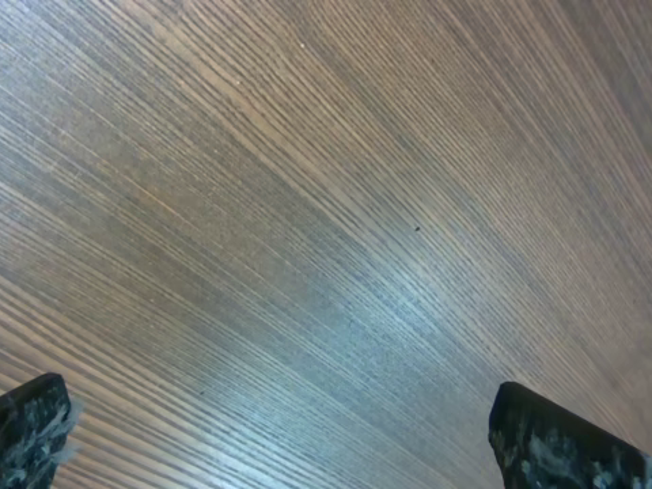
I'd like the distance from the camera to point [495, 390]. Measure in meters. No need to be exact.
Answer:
0.31m
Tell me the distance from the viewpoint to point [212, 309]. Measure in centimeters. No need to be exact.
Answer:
23cm
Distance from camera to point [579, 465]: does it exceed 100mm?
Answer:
Nope
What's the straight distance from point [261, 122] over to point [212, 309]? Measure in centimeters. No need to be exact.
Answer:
10cm
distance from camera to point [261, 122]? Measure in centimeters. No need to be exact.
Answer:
20cm
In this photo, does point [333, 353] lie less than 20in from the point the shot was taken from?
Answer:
Yep
